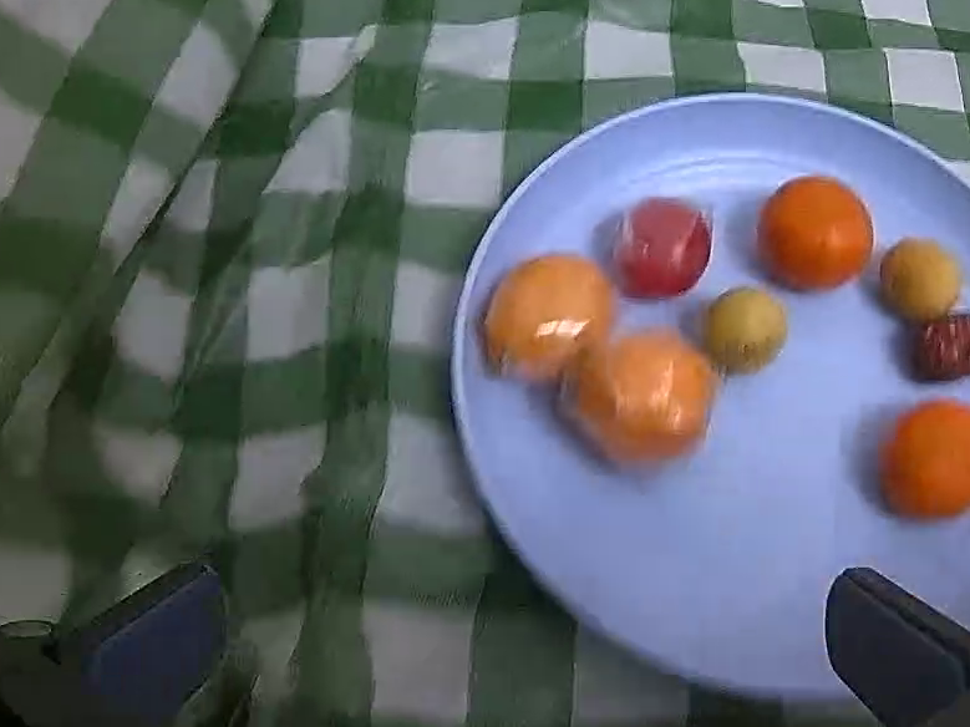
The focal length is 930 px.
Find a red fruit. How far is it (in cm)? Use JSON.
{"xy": [666, 235], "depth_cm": 28.5}
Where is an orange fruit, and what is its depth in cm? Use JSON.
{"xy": [811, 224], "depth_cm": 28.2}
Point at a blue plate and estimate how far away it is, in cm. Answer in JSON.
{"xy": [707, 562], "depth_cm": 25.8}
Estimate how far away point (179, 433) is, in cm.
27.5
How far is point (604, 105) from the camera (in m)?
0.332
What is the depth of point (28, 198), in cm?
20.7
